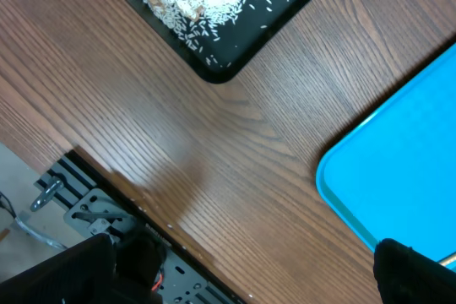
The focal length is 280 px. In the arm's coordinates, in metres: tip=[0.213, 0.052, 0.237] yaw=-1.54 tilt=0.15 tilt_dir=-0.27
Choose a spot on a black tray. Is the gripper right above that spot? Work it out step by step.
Black tray: at (243, 37)
Where the gripper would land: (236, 116)
Error right in the image ≈ 0.008 m
Error up in the image ≈ 0.089 m
Image right, in the arm's axes = (cos(yaw), sin(yaw)) = (cos(-1.54), sin(-1.54)) = (0.031, -1.000)
Image up, in the arm's axes = (-sin(yaw), cos(yaw)) = (1.000, 0.031)
Move = error right · image right + error up · image up = 0.008 · (0.031, -1.000) + 0.089 · (1.000, 0.031) = (0.089, -0.005) m
New position = tip + move = (0.213, 0.052) + (0.089, -0.005) = (0.302, 0.047) m
Distance to move = √(0.089² + (-0.005)²) = 0.089 m
Lined up (within 0.02 m)? 0.089 ≥ 0.02, so no
